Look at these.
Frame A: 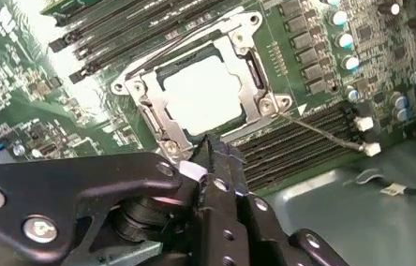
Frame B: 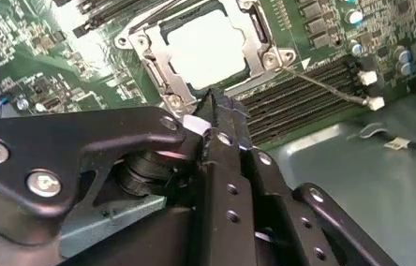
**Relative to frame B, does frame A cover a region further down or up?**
up

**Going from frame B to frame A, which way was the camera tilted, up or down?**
up

